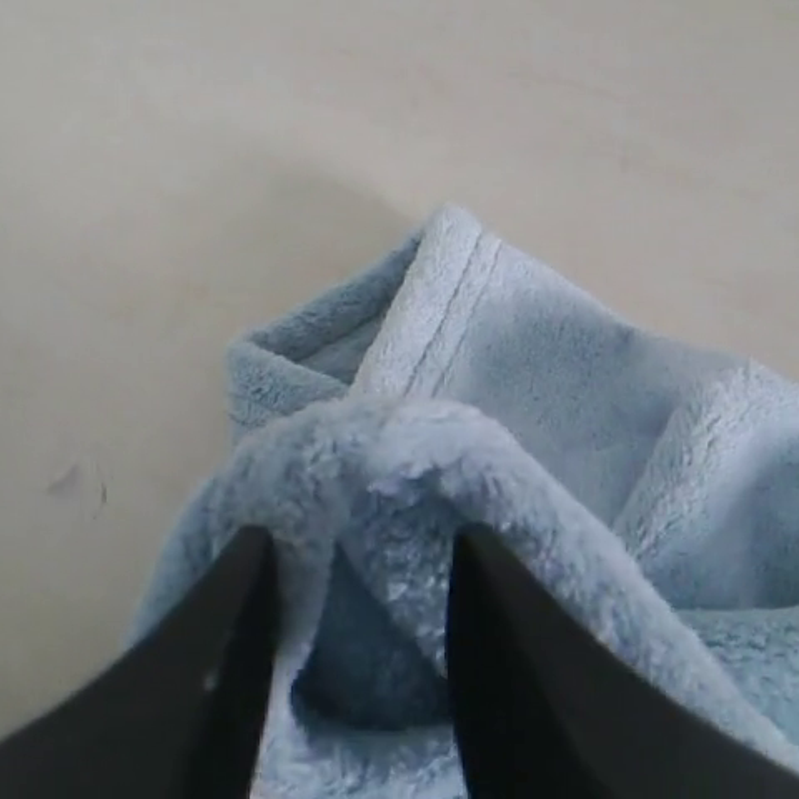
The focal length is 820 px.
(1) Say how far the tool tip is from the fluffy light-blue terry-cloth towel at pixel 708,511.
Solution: The straight-line distance between the gripper tips and the fluffy light-blue terry-cloth towel at pixel 708,511 is 115 mm.
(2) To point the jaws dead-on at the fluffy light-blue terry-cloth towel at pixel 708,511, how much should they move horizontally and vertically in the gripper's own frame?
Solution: The in-plane displacement from the gripper axis to the fluffy light-blue terry-cloth towel at pixel 708,511 amounts to 83 mm to the right and 32 mm down.
